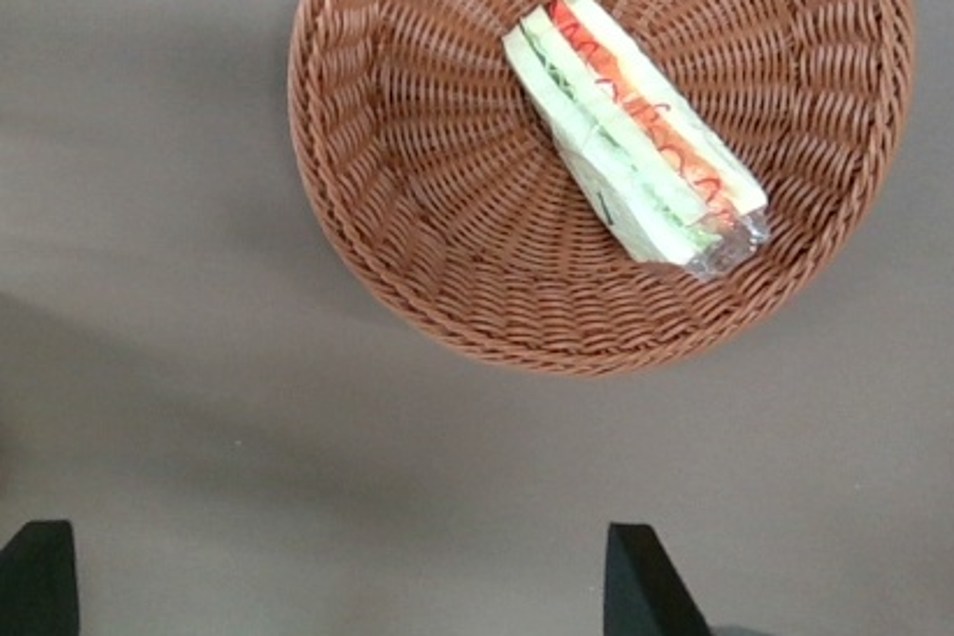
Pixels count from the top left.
Would shoving the sandwich rightward bring it closer to the middle of the picture? Format: JSON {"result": "no"}
Which half of the picture (left or right) would you mask so that the sandwich disappears? Format: JSON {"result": "right"}
